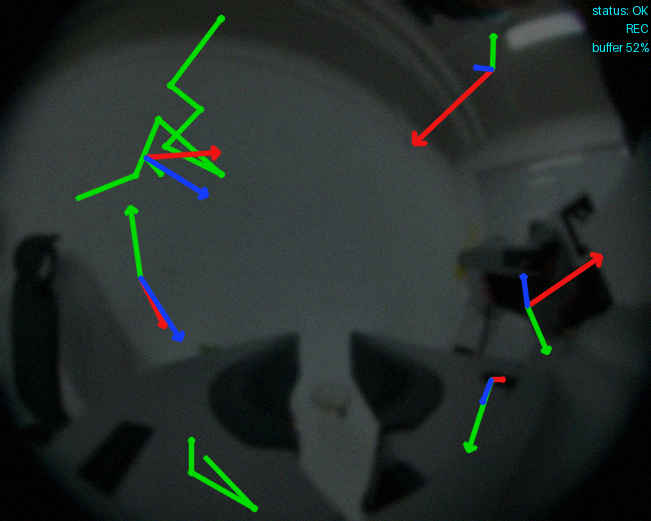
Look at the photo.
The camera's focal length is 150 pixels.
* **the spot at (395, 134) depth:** 0.963m
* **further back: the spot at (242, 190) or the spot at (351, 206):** the spot at (351, 206)
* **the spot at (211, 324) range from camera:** 0.412m
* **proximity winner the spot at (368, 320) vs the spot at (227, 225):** the spot at (227, 225)
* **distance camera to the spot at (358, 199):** 0.724m
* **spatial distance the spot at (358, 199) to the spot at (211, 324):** 0.800m
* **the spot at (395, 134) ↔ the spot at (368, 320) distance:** 1.361m
